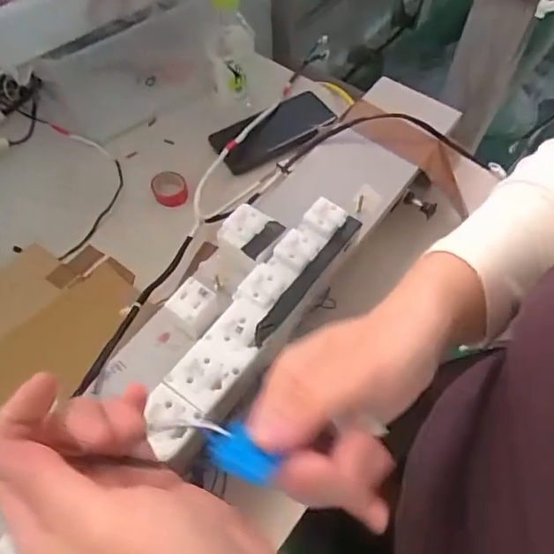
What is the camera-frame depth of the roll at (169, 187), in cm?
62.9
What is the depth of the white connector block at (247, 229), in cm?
46.7
